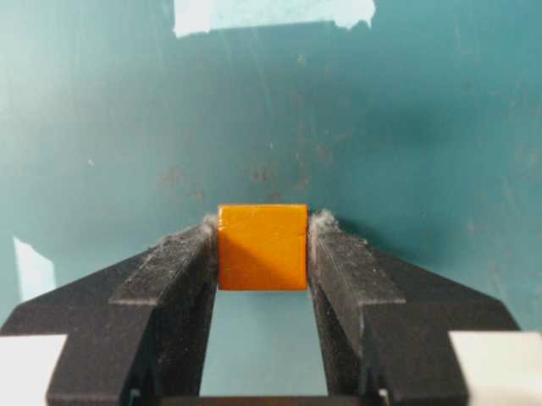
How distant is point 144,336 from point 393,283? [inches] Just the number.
1.8
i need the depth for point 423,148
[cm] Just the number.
17.9
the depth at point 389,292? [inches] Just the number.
3.8
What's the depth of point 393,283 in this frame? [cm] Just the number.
10.0
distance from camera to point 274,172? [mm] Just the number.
181
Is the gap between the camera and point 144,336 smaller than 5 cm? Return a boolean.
false
